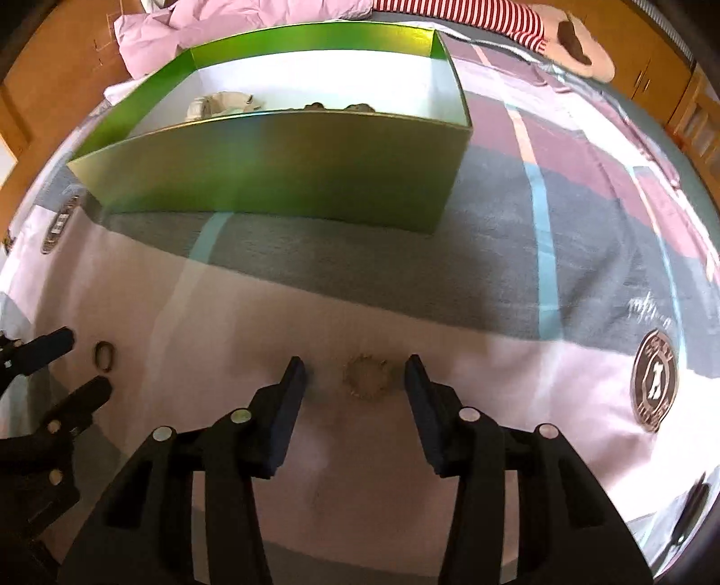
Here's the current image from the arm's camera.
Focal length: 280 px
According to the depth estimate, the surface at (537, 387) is 0.12 metres from the camera.
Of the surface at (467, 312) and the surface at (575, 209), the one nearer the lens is the surface at (467, 312).
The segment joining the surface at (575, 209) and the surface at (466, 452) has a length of 0.21 metres.
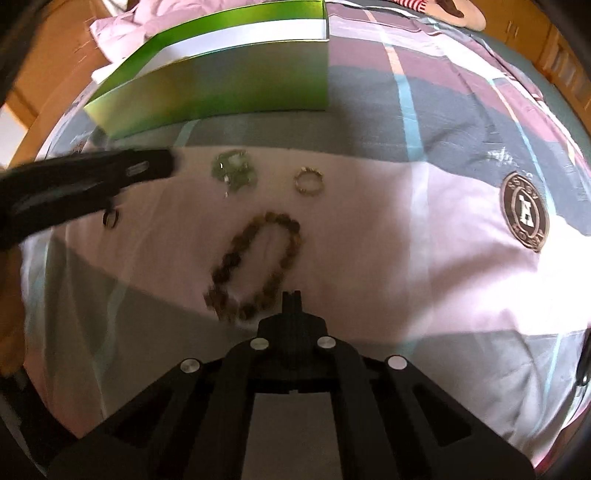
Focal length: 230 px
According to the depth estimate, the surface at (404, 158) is 0.16 metres from the camera.
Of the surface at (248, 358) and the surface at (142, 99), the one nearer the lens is the surface at (248, 358).
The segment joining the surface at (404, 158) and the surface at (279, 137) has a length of 0.10 metres.
